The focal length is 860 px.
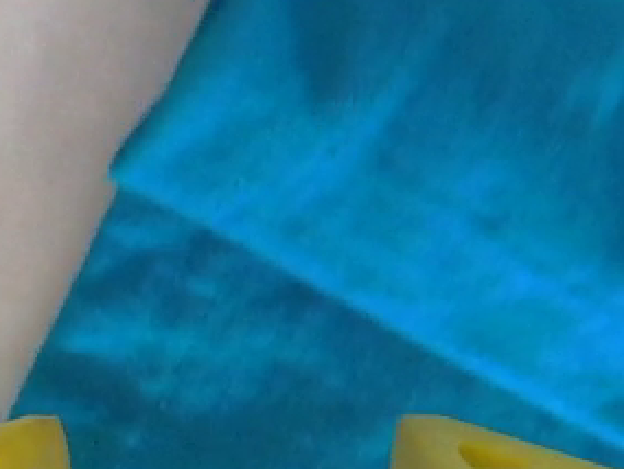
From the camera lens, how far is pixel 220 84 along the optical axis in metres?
0.106

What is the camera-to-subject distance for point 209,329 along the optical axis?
12.6 centimetres

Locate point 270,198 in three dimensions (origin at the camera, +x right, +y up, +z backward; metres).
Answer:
(-0.005, 0.005, -0.110)

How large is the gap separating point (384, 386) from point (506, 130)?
0.043 m

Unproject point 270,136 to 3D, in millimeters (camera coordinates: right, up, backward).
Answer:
(-5, 12, -107)

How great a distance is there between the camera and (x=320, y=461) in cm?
13.3

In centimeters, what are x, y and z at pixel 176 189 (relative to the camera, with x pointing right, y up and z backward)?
(-1.7, 0.6, -10.9)

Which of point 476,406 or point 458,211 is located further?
point 476,406

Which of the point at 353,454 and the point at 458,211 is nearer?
the point at 458,211

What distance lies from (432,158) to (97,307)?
0.171 feet

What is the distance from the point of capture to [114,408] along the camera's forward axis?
0.420 ft

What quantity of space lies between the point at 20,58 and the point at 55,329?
0.130 feet

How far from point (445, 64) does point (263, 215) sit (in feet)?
0.097

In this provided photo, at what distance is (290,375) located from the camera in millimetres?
129

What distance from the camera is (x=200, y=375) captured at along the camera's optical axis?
0.128 metres

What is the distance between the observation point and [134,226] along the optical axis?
12.1 cm

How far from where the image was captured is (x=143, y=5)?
4.51 inches

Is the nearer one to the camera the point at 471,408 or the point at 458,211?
the point at 458,211

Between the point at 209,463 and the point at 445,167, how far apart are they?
5.7 centimetres

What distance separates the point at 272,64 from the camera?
0.106m
